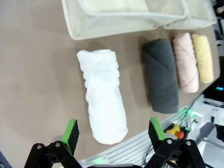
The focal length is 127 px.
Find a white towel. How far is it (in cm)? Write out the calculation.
Location: (103, 98)
Endpoints: (86, 99), (120, 92)
Span in the image = √((120 - 86)² + (99 - 92)²) = 35 px
Actual span ≈ 7.5 cm
Distance = focal length · actual span / span in the image = 127 · 7.5 / 35 = 27.2 cm
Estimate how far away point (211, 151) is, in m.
1.635
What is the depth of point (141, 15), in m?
0.207
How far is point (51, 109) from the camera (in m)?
0.280
